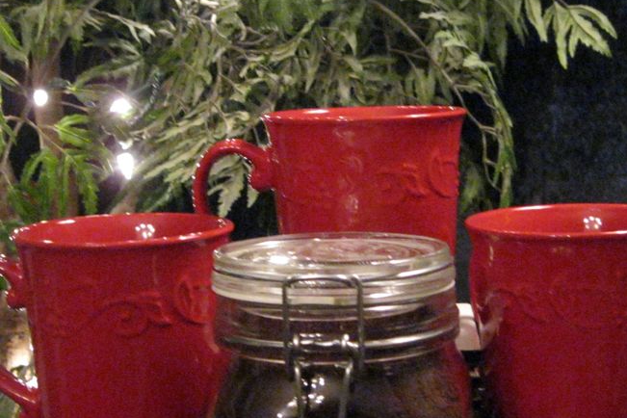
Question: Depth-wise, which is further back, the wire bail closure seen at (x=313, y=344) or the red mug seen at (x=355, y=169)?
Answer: red mug

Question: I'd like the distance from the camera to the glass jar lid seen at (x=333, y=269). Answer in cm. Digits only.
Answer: 57.6

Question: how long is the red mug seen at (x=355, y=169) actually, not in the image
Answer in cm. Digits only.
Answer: 12.6

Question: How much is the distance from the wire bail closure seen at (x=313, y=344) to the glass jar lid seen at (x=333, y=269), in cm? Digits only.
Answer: 3.2

